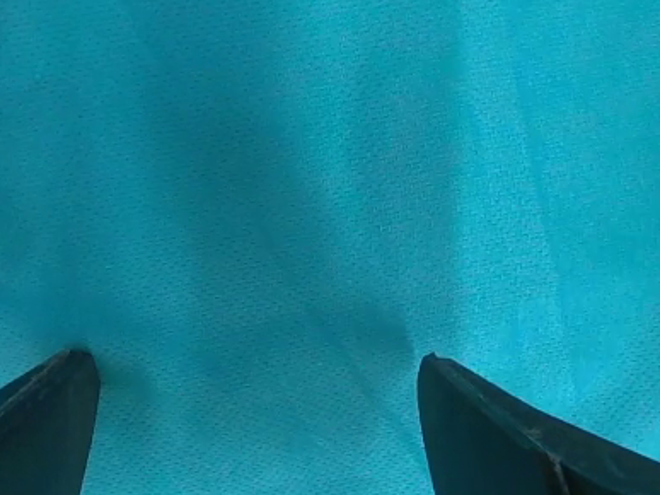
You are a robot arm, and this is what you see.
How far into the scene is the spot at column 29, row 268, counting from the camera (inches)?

5.4 in

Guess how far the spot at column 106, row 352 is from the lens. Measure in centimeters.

14.4 cm

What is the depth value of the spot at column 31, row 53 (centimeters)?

12.8 cm

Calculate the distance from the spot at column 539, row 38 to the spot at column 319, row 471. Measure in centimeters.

11.1 cm

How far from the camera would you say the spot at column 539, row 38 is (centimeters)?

15.1 cm

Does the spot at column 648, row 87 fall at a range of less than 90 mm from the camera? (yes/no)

no

